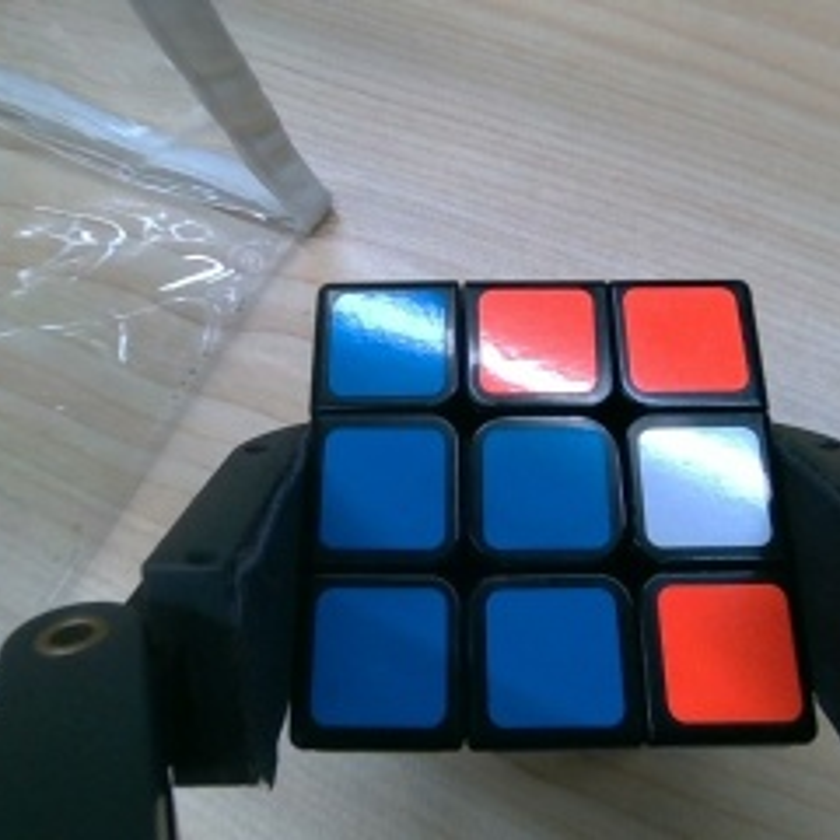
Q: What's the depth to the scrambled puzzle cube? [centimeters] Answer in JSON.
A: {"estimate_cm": 8.8}
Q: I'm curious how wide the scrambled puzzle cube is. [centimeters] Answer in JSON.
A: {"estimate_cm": 5.4}
